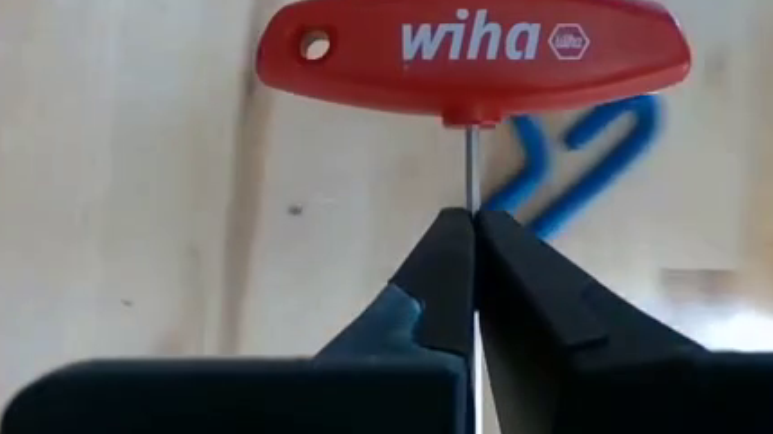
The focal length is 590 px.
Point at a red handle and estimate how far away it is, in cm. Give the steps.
Position in the image: (471, 51)
Endpoints: (258, 52), (689, 52)
Size in the image = 689 - 258 = 431 px
True size ~ 7.5 cm
Distance = focal length * true size / size in the image = 590 * 7.5 / 431 = 10.3 cm
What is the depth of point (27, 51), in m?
0.164
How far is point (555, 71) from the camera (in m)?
0.099
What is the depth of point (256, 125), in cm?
18.7
